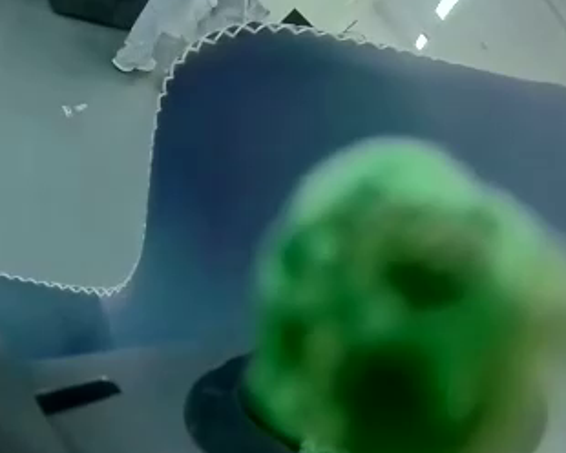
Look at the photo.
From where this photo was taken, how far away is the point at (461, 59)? It's roughly 3615 mm from the lens.
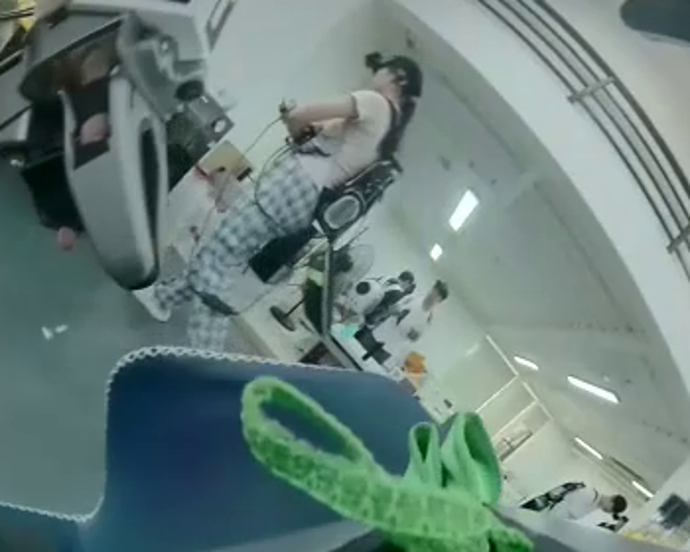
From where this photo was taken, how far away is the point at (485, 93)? It's roughly 1954 mm from the lens.
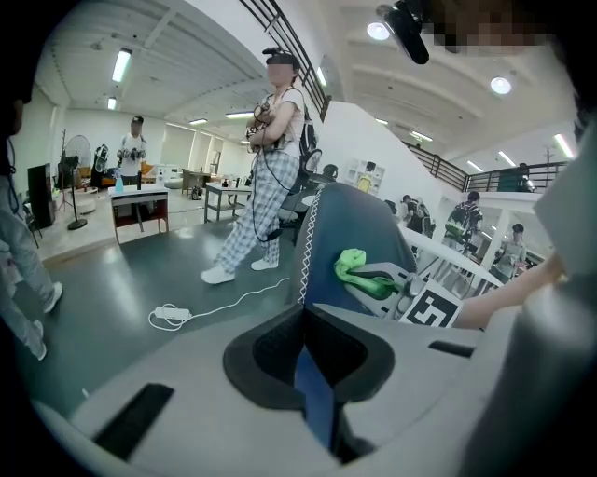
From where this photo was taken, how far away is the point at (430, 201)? It's roughly 3146 mm from the lens.
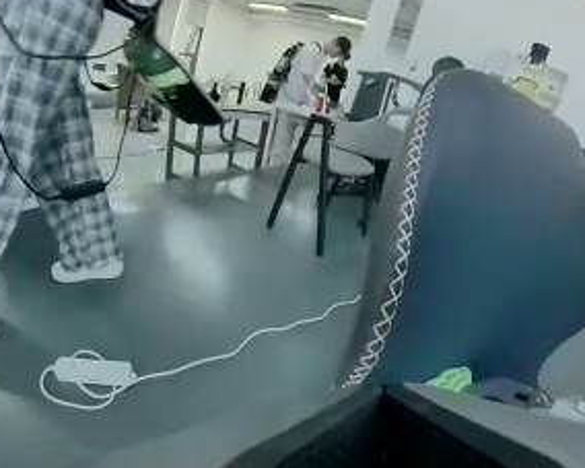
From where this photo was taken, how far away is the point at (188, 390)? It's roughly 775 mm from the lens.
